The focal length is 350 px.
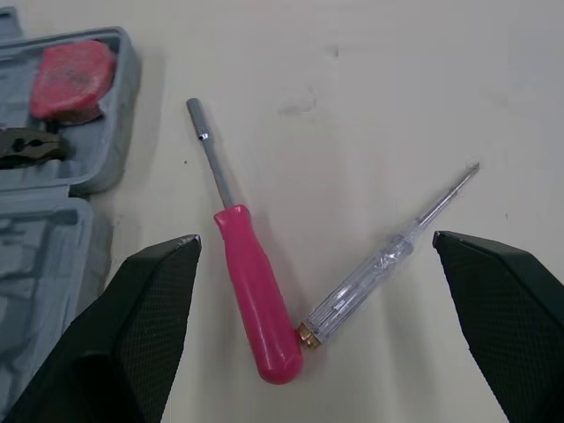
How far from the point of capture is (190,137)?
22.5cm

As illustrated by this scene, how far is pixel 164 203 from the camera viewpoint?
0.208 m

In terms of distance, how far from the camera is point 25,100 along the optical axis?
23.9cm

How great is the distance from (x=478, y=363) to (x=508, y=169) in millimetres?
145

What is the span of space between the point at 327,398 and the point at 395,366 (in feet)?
0.115

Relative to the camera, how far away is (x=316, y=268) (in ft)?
0.596

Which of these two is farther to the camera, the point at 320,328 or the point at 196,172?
the point at 196,172

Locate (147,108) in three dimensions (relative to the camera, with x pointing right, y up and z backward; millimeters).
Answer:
(-95, 73, -240)

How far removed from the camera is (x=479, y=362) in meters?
0.080

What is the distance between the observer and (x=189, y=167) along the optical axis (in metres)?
0.216

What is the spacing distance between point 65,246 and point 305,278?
137 mm

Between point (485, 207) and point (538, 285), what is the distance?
130mm

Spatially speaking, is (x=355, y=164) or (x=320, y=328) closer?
(x=320, y=328)

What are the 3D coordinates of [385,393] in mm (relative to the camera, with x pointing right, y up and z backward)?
(46, -83, -157)

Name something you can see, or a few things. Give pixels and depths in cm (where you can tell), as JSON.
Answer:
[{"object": "clear-handled tester screwdriver", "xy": [370, 278]}, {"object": "pink-handled screwdriver", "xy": [256, 300], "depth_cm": 16.2}]

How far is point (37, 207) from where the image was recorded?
0.199 meters

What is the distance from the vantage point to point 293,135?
0.216 meters

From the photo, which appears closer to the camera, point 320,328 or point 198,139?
point 320,328
